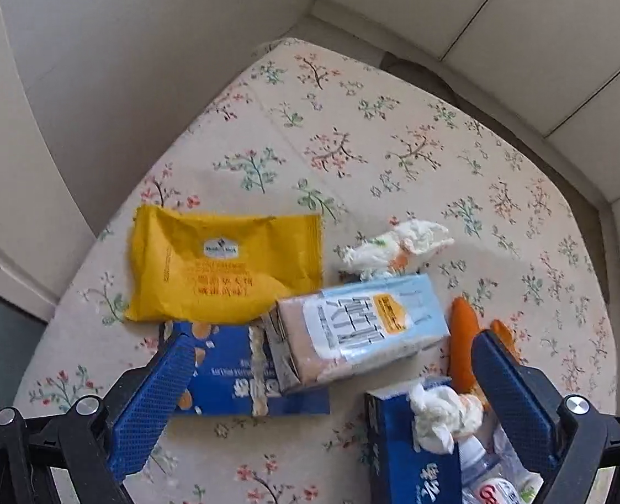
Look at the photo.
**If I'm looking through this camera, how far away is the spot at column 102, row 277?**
7.8 inches

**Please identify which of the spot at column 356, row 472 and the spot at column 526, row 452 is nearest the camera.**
the spot at column 526, row 452

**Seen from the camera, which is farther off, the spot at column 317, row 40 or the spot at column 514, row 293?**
the spot at column 317, row 40

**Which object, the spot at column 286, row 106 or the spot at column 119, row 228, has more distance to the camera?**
the spot at column 286, row 106

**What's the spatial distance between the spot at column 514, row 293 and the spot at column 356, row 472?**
8.9 inches

